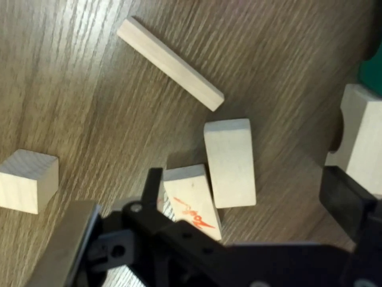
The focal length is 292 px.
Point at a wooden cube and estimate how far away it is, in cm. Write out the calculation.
Pixel: (27, 181)
Edges: (19, 211), (30, 151)
Span in pixels = sqrt((30 - 19)^2 + (211 - 151)^2) = 61 px
True span ≈ 4.1 cm
Depth = focal length * true span / span in pixels = 292 * 4.1 / 61 = 19.6 cm
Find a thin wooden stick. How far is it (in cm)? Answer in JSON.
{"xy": [172, 64], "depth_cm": 16.0}
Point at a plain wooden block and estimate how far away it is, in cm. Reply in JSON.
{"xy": [230, 163], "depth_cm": 18.1}
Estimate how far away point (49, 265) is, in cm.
8.3
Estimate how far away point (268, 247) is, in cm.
9.6
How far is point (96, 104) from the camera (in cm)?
18.7
